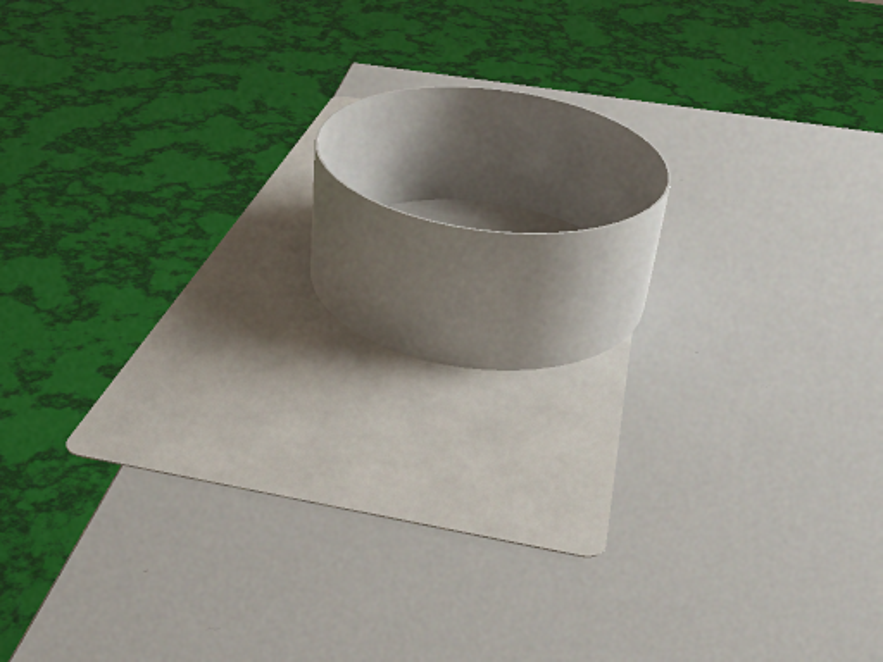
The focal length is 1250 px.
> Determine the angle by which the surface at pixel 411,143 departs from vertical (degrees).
0°.
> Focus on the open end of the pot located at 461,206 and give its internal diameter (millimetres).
237 millimetres.
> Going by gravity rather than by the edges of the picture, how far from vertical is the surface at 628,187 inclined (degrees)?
0°.
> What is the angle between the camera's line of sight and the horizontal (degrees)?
31°.
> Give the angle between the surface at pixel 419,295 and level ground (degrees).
90°.
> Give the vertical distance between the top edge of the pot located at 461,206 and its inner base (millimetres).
93 millimetres.
